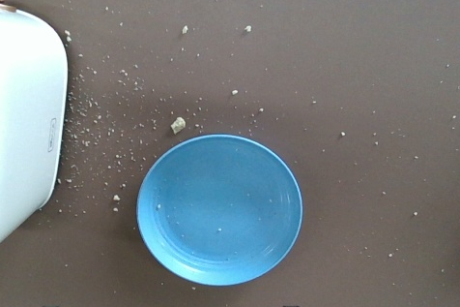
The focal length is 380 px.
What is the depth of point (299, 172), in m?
0.45
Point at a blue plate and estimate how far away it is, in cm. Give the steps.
Location: (219, 204)
Edges: (137, 210), (301, 210)
Size in pixels = 301 − 137 = 164 px
Actual size ≈ 19.5 cm
Distance = focal length × actual size / size in pixels = 380 × 19.5 / 164 = 45.2 cm
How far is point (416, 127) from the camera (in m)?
0.43
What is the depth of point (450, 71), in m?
0.41
